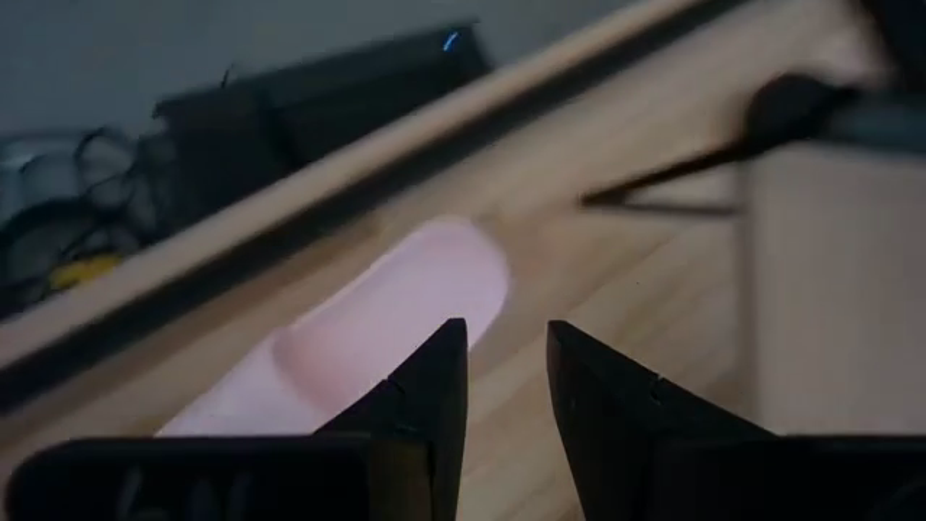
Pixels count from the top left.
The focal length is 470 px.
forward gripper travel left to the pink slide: 17.0 centimeters.
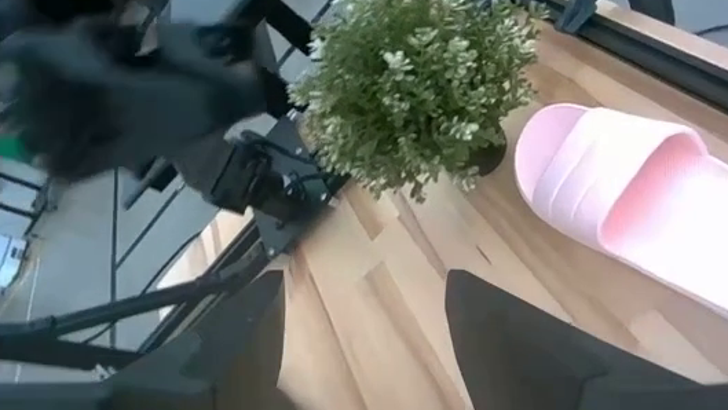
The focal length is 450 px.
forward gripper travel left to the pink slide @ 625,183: 18.7 centimeters.
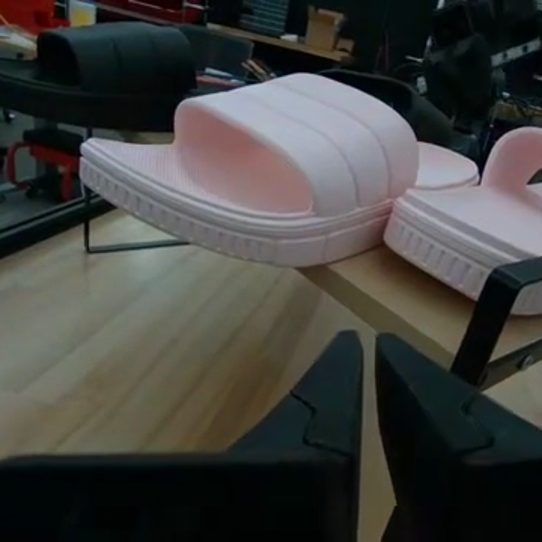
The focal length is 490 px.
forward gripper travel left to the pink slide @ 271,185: 10.1 centimeters.
